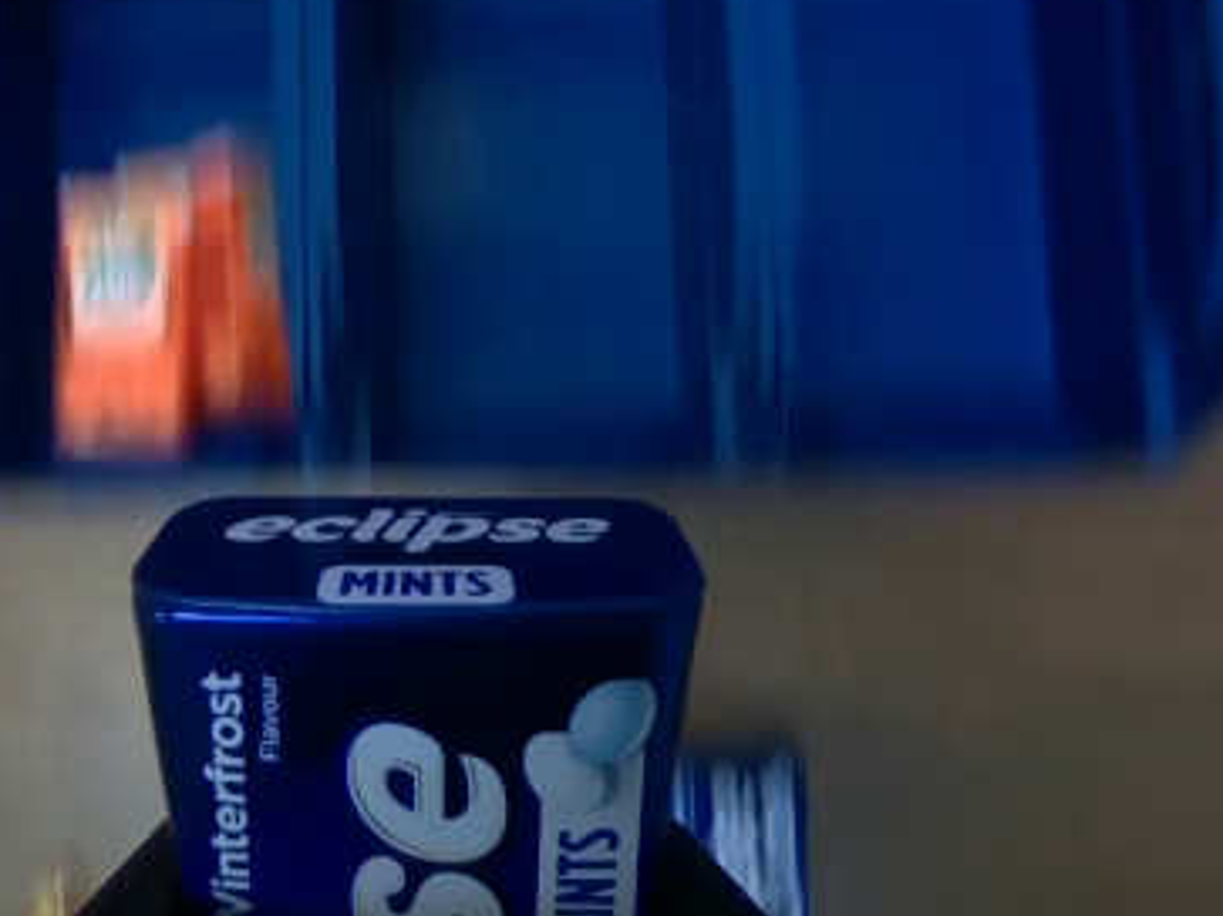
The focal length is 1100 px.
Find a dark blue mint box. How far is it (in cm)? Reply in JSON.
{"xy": [419, 655], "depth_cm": 7.4}
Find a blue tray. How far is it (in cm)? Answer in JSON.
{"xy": [554, 42], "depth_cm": 27.6}
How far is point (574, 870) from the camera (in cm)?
8.0
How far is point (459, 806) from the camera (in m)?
0.079
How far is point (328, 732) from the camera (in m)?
0.077
